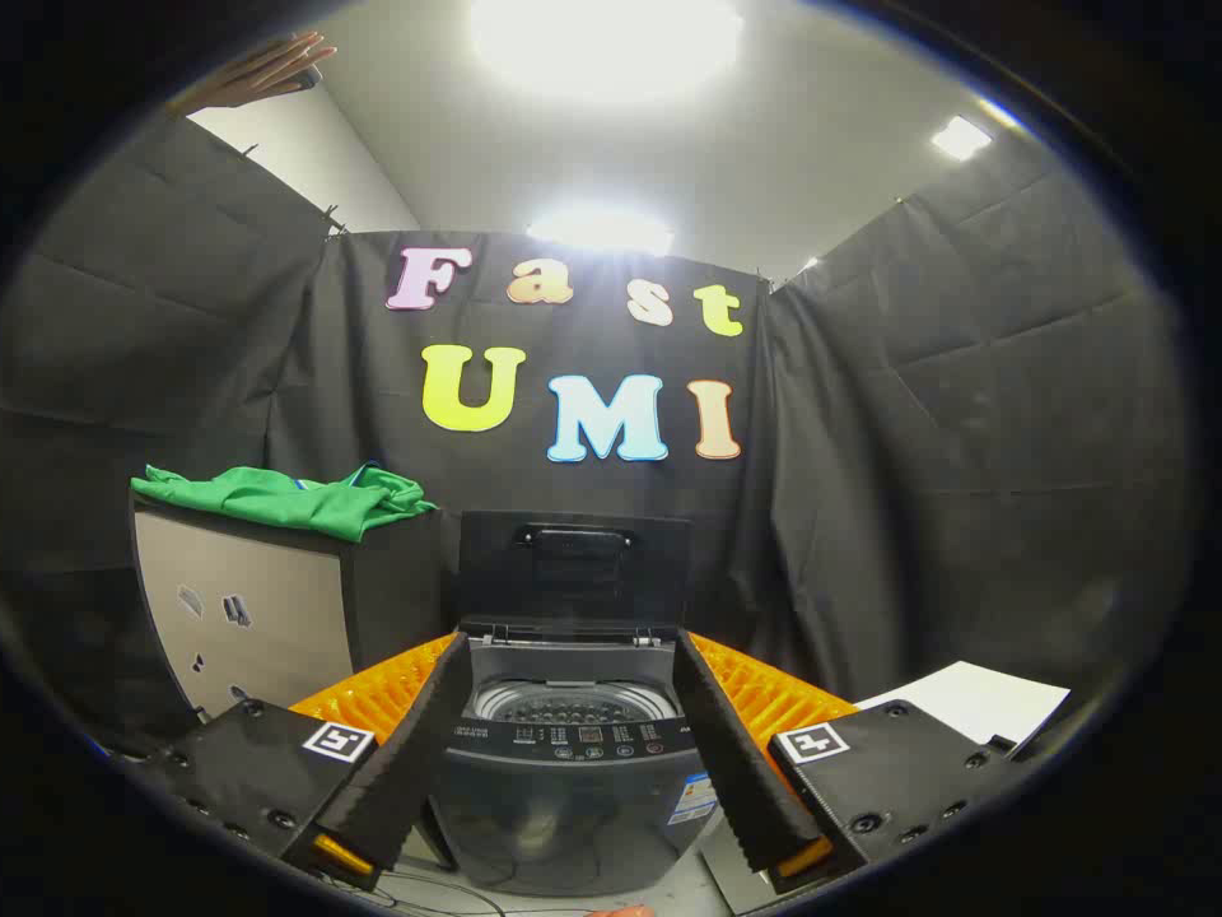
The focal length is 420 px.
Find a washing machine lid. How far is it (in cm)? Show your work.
Location: (569, 575)
Opposite edges: (457, 573), (687, 581)
Size in the image = sqrt((687 - 457)^2 + (581 - 573)^2) = 230 px
Real size ≈ 36.0 cm
Distance = focal length * real size / size in the image = 420 * 36.0 / 230 = 65.7 cm
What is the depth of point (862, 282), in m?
0.956
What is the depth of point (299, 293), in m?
1.047
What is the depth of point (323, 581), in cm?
30.2
